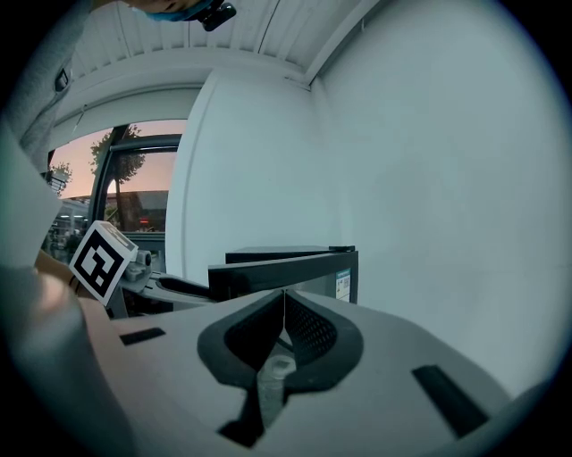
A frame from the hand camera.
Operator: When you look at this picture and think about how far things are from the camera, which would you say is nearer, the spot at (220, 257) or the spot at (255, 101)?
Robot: The spot at (220, 257).
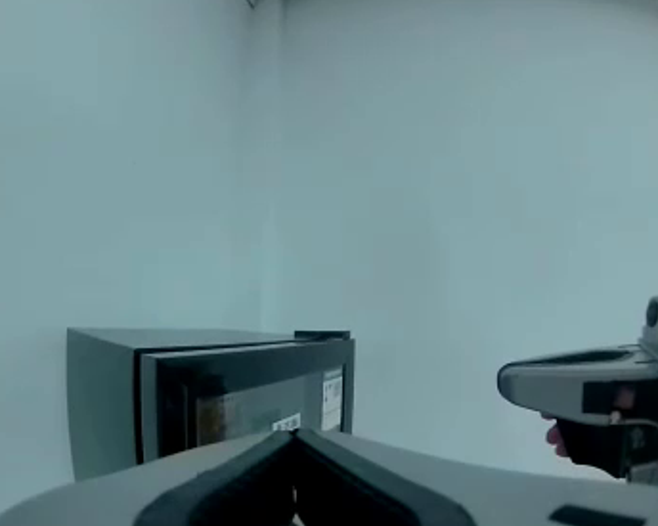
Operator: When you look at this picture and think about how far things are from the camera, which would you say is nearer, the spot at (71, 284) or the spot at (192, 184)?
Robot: The spot at (71, 284).
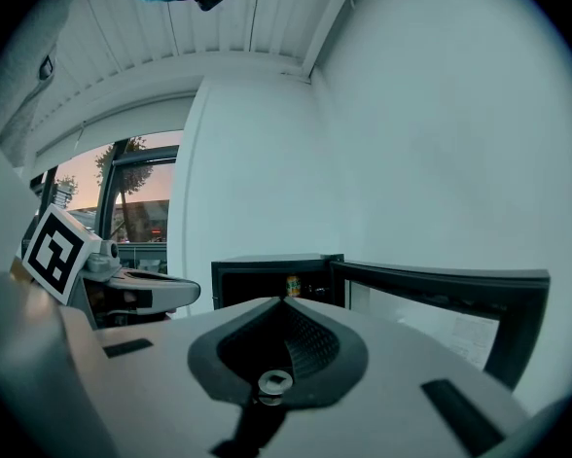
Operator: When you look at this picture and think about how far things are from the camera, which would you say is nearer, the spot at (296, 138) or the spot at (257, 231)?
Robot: The spot at (257, 231).
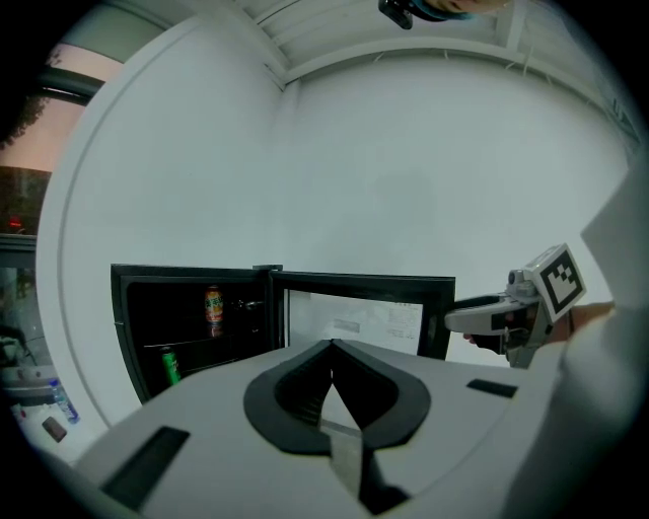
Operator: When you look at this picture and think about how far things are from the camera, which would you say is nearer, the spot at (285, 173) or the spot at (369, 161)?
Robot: The spot at (369, 161).
